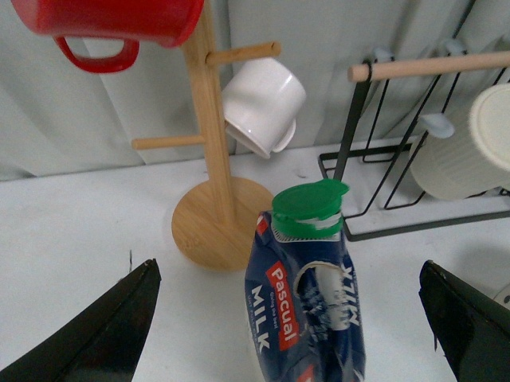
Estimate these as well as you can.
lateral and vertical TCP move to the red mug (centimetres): 5 to the left; 7 up
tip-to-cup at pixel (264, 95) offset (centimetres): 0 to the left; 1 up; 19 forward
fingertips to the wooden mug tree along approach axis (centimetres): 23
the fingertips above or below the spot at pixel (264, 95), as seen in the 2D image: below
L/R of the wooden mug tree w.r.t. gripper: left
